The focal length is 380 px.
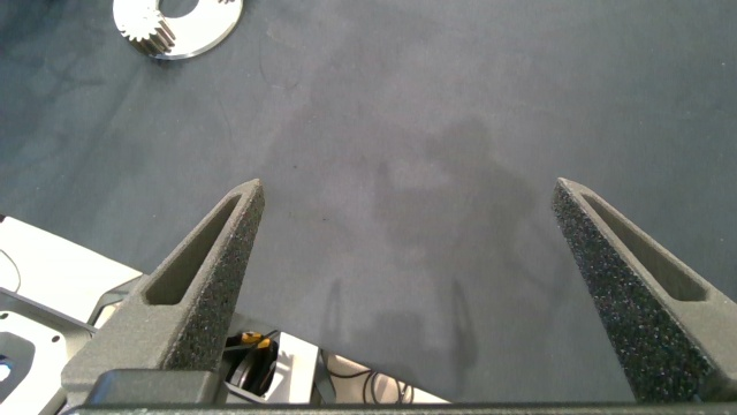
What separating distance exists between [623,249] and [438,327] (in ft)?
0.801

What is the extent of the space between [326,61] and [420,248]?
0.210m

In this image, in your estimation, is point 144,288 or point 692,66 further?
point 692,66

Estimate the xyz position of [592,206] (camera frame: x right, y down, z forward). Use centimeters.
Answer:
(6.5, 0.0, 11.0)

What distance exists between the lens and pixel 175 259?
89mm

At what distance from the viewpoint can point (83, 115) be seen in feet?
1.238

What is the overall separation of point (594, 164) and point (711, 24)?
0.197 m

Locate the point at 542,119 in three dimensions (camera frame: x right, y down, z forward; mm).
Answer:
(162, -85, 356)

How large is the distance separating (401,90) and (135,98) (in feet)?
0.889

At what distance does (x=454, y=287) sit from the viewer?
1.061 feet

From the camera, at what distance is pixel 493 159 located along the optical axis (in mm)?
349

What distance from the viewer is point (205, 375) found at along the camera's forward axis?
0.062 metres

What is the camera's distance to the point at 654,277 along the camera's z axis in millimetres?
89

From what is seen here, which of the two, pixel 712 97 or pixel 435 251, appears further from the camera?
pixel 712 97

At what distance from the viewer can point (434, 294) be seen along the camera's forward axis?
0.323 meters

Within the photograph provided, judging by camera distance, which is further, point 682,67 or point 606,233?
point 682,67

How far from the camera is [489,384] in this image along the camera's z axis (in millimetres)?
305
